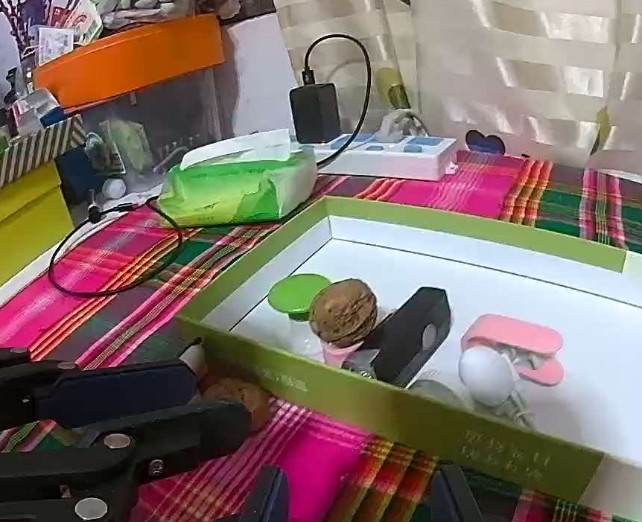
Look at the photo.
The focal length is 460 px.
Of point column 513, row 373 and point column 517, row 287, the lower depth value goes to point column 513, row 373.
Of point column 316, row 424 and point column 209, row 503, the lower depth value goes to point column 209, row 503.
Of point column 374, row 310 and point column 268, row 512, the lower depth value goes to point column 268, row 512.
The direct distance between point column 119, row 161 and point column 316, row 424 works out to 51cm.
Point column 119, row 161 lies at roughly 57cm from the camera.
